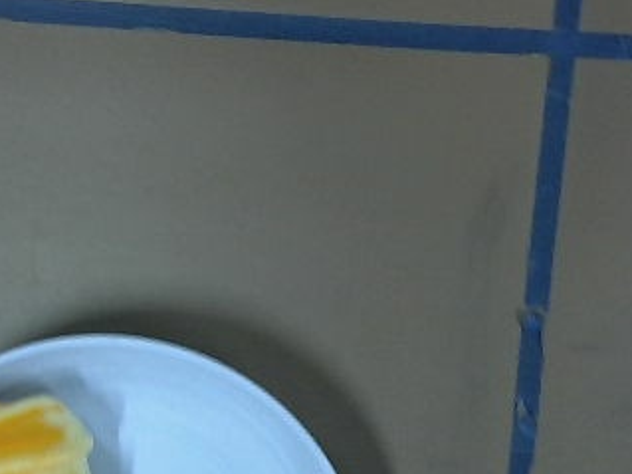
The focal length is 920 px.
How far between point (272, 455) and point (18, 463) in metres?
0.098

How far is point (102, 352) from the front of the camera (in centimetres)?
35.7

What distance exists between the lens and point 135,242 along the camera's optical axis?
368 mm

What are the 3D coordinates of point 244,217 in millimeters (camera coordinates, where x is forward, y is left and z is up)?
(365, 28, 8)

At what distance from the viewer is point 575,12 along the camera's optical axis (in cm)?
35.3

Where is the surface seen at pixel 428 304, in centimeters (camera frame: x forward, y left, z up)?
(36.7, -4.5, -2.7)

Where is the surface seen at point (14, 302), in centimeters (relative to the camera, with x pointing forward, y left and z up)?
(37.3, 12.1, -2.6)

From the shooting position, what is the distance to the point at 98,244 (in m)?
0.369

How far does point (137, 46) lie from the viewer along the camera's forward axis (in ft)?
1.180

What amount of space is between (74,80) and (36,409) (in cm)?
12.7

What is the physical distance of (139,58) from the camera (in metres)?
0.360

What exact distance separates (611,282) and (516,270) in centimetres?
3.8

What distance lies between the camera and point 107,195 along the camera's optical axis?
367 millimetres

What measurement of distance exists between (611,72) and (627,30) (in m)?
0.017

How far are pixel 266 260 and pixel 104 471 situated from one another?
0.358 ft

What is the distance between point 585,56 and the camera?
1.162 ft

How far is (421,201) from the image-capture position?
362 millimetres

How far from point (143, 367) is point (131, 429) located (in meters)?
0.029
